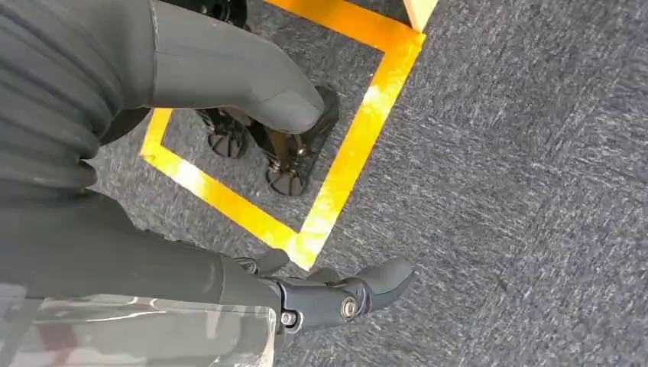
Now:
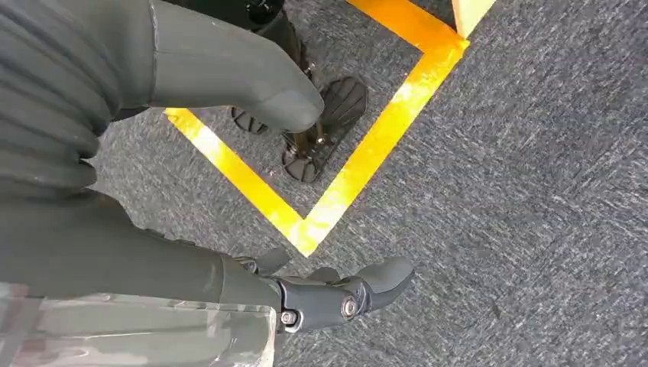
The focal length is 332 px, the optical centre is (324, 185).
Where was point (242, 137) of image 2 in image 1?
[222, 164]
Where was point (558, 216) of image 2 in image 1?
[540, 182]
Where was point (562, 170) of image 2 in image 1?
[535, 137]
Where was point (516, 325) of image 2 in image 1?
[524, 295]
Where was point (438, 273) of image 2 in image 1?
[439, 259]
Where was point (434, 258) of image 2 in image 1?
[433, 246]
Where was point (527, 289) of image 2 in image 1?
[527, 257]
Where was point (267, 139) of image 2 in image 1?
[248, 161]
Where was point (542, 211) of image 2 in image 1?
[525, 179]
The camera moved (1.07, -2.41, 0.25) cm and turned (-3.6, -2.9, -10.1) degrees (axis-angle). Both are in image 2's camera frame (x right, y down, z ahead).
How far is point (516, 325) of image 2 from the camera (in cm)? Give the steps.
Match in image 1: (524, 295)
Lens distortion: small
Without the rotation = (524, 295) rotated by (3.6, 2.9, 10.1) degrees = (522, 310)
Disparity in y = 310 − 325 = -15 px
Pixels from centre = 310 − 185 = 125 px
Depth = (focal length × move down − pixels from centre × move ahead) / disparity = (332 × (-2.41) − 125 × 0.25) / (-15) = (-800.12 − 31.25) / (-15) = -831.37 / (-15) = 55.4 cm
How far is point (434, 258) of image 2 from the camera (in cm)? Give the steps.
Match in image 1: (433, 246)
Lens distortion: small
Without the rotation = (433, 246) rotated by (3.6, 2.9, 10.1) degrees = (440, 245)
Disparity in y = 245 − 258 = -13 px
Pixels from centre = 245 − 185 = 60 px
Depth = (focal length × move down − pixels from centre × move ahead) / disparity = (332 × (-2.41) − 60 × 0.25) / (-13) = (-800.12 − 15) / (-13) = -815.12 / (-13) = 62.7 cm
